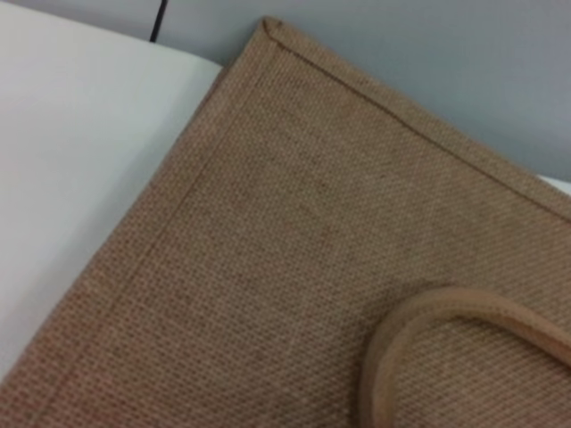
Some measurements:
(1) For pixel (x=200, y=46) and pixel (x=30, y=121), how much farther from the camera is the first in inches? Tell me briefly.
Solution: Close to 2.8 inches.
(2) Need the closer of pixel (x=170, y=31) and pixel (x=166, y=218) to the camera. Answer in a sentence.
Solution: The nearer one is pixel (x=166, y=218).
(3) am i right that pixel (x=267, y=78) is further from camera than pixel (x=538, y=160)
Solution: Nope.
(4) Estimate the true distance between pixel (x=200, y=46) and pixel (x=170, y=31). (Unit: inches) Tell me briefly.
Solution: Just about 0.8 inches.
(5) Range to pixel (x=193, y=18) in inches? Answer in a sentence.
Solution: I'd estimate 12.9 inches.
(6) how far pixel (x=193, y=18) from pixel (x=166, y=218)
(Unit: inches) Tell me briefly.
Solution: Estimated: 5.3 inches.
(7) distance from pixel (x=267, y=78) to pixel (x=538, y=160) in inches? Tell me briefly.
Solution: approx 8.4 inches
